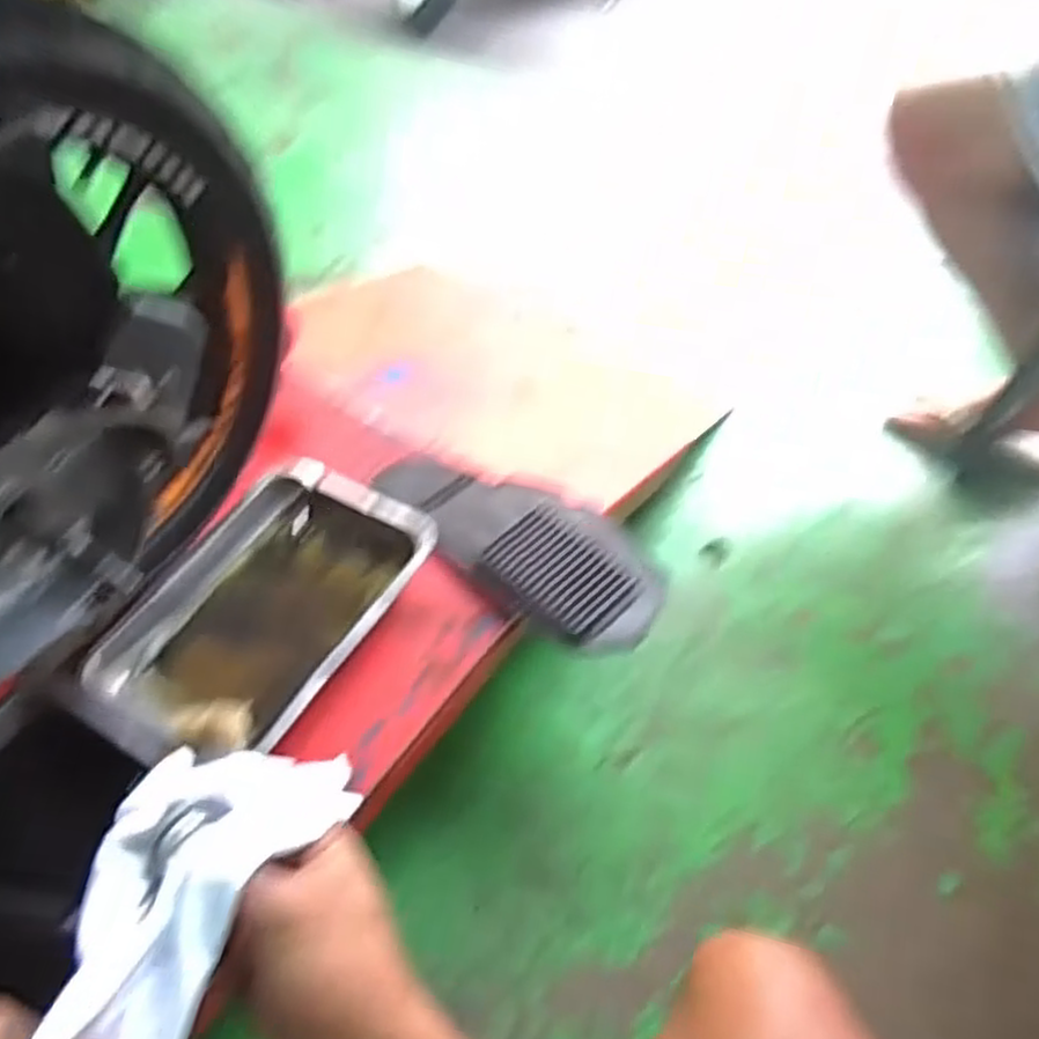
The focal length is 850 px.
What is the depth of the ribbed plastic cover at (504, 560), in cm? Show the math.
Endpoints: (374, 477), (655, 617)
Physical size: about 33.0 cm
Size in the image = sqrt((655 - 374)^2 + (617 - 477)^2) = 314 px
Depth = focal length * physical size / size in the image = 850 * 33.0 / 314 = 89.3 cm
